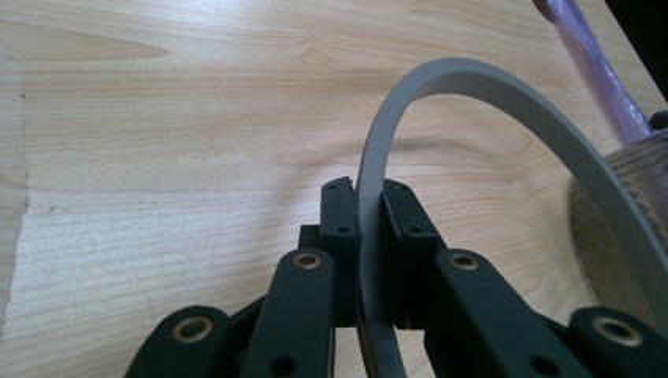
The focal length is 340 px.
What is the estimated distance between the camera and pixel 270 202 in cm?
14.1

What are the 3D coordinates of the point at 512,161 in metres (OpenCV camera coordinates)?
(0.126, -0.020, 0.240)

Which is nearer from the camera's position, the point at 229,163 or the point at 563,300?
the point at 229,163

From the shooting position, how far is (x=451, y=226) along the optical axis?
18.7 centimetres

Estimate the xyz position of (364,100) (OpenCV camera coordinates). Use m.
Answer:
(0.017, -0.050, 0.190)

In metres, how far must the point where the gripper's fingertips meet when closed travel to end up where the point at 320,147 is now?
0.059

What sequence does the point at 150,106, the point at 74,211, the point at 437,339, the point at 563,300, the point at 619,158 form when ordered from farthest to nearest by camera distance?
the point at 619,158 > the point at 563,300 > the point at 150,106 > the point at 74,211 > the point at 437,339

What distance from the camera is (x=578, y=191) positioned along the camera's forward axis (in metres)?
0.258

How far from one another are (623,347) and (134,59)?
167mm

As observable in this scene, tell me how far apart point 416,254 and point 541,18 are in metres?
0.425

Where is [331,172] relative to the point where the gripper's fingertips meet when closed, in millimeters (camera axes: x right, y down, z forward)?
(-11, -15, 48)

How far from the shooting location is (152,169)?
0.123 metres

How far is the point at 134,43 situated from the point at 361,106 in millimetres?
109

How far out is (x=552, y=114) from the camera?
0.180 metres

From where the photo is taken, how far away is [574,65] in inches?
14.75

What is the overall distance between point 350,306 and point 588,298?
22.4cm

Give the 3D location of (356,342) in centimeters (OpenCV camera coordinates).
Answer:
(0.9, 5.8, 12.9)

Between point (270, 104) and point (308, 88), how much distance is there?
0.025m

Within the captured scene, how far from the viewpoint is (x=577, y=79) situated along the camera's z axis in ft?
1.187

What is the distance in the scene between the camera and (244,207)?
135 millimetres

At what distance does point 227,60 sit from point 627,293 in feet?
0.878

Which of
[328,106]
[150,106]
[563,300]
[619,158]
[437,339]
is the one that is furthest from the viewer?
[619,158]

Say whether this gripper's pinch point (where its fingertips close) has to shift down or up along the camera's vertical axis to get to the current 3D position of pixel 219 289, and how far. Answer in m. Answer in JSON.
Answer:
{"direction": "down", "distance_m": 0.028}

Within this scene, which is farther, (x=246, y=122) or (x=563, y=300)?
(x=563, y=300)

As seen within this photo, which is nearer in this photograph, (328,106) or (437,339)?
(437,339)

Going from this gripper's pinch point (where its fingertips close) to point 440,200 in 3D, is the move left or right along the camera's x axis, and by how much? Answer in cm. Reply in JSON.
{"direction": "right", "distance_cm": 4.9}

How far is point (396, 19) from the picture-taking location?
0.774 ft
